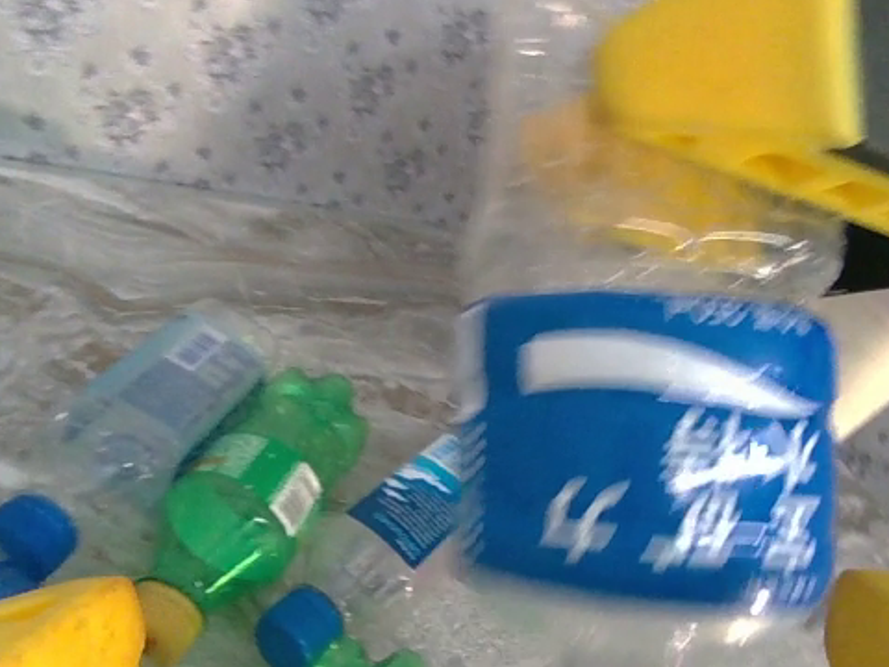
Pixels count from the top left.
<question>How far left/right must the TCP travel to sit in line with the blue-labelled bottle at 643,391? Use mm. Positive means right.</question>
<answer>23</answer>
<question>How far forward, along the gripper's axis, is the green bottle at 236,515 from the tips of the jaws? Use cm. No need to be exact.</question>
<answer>17</answer>
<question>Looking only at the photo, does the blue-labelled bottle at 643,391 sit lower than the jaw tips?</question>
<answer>no</answer>
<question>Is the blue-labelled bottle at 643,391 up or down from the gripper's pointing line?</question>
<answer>up</answer>
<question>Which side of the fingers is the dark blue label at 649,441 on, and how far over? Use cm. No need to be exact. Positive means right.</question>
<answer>2</answer>
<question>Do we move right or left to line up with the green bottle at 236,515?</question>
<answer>left</answer>
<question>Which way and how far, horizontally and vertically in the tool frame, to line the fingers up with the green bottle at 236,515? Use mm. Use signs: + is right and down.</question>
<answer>-98, 119</answer>
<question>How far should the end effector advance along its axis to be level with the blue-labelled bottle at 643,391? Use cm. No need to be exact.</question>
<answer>2</answer>
